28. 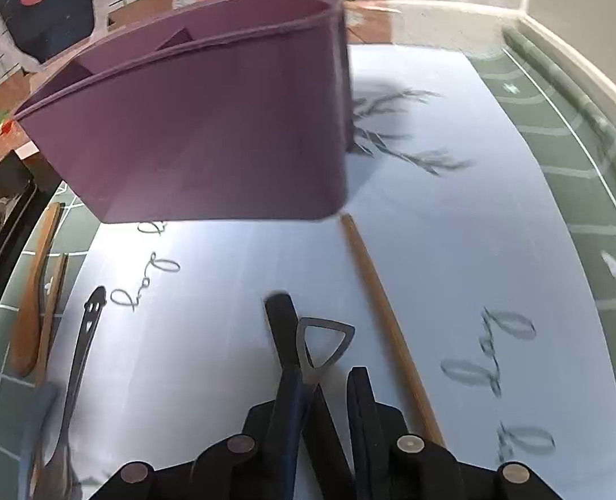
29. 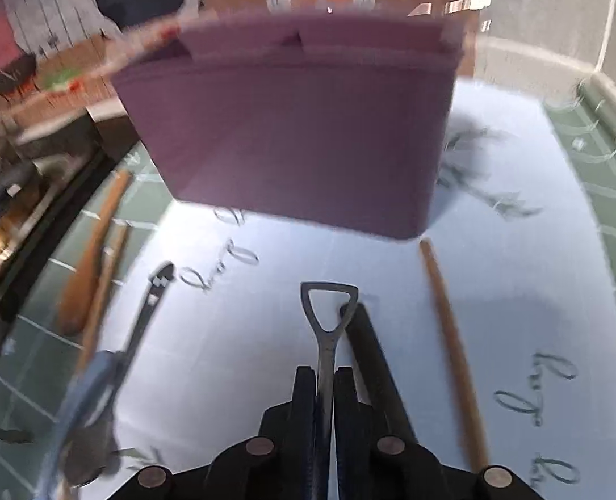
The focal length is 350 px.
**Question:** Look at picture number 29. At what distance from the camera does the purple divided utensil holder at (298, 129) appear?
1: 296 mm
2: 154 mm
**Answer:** 2: 154 mm

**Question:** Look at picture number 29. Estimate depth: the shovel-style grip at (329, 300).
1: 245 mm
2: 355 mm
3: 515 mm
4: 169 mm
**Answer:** 4: 169 mm

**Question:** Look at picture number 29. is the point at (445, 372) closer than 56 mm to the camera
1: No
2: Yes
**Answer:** 1: No

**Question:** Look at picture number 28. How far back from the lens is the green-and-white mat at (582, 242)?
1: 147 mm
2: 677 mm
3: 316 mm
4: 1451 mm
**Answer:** 1: 147 mm

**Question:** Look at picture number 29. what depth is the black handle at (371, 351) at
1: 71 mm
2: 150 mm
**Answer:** 2: 150 mm

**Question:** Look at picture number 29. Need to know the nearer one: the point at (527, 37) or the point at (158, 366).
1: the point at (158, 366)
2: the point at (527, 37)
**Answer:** 1: the point at (158, 366)

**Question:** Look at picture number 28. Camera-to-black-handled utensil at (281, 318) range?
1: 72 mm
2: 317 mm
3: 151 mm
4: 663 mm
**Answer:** 3: 151 mm

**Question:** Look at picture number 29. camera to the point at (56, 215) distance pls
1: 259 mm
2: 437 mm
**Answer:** 1: 259 mm

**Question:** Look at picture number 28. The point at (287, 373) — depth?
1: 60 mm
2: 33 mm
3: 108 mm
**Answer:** 3: 108 mm

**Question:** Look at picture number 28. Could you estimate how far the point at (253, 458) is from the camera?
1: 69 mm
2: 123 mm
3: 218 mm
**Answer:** 1: 69 mm

